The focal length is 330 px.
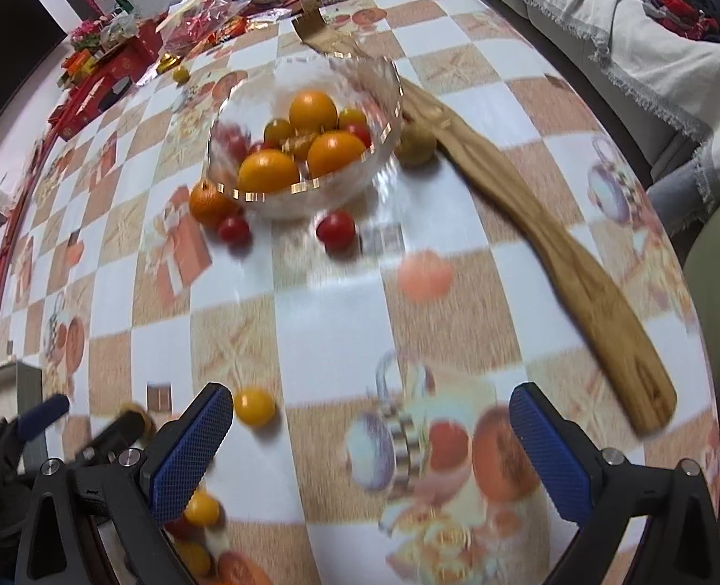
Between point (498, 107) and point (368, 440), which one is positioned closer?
point (368, 440)

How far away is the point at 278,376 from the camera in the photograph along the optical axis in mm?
173

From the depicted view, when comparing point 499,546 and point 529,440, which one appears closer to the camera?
point 529,440

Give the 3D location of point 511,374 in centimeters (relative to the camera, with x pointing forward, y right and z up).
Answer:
(14.9, 7.5, -4.1)

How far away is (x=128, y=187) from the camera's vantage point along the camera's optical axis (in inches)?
10.31

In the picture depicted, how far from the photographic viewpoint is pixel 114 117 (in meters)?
0.341

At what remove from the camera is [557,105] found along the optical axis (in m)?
0.183

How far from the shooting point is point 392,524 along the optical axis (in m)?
0.136

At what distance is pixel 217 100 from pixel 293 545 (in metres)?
0.374

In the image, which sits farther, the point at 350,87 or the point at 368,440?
the point at 350,87

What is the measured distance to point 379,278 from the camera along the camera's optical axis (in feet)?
0.589

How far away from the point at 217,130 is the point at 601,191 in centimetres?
25.1

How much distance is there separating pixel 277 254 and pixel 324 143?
7.2cm

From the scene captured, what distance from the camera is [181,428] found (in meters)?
0.079

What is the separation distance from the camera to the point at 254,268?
0.197m

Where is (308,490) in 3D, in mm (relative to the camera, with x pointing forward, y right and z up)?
(150, -28, -103)

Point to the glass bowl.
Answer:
(377, 86)

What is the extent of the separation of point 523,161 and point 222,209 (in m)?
0.195
